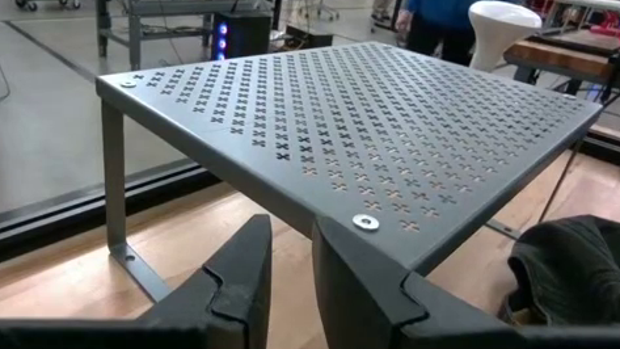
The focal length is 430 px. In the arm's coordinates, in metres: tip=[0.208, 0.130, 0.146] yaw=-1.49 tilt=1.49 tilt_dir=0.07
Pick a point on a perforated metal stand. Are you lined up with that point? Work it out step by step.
Perforated metal stand: pixel (383, 112)
Going straight down, the gripper lands at: (285, 283)
Offset right in the image ≈ 0.065 m
Offset up in the image ≈ 0.145 m
Image right, in the arm's axes = (cos(yaw), sin(yaw)) = (cos(-1.49), sin(-1.49)) = (0.081, -0.997)
Image up, in the arm's axes = (-sin(yaw), cos(yaw)) = (0.997, 0.081)
Move = offset right × image right + offset up × image up = 0.065 × (0.081, -0.997) + 0.145 × (0.997, 0.081) = (0.150, -0.053) m
Goal = tip + move = (0.208, 0.130) + (0.150, -0.053) = (0.358, 0.077) m
Distance to move = √(0.150² + (-0.053)²) = 0.159 m
Lined up (within 0.02 m)? 0.159 ≥ 0.02, so no
